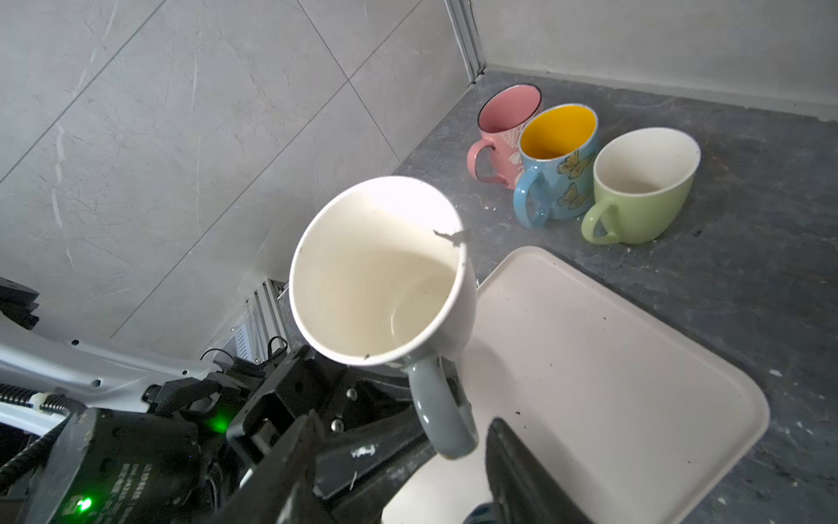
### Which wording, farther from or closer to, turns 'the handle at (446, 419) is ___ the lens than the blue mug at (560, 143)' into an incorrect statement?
farther from

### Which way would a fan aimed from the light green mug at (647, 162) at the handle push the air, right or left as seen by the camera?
left

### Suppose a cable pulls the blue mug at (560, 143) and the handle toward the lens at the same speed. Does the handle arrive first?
yes

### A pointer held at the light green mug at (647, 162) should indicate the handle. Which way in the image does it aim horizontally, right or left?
left

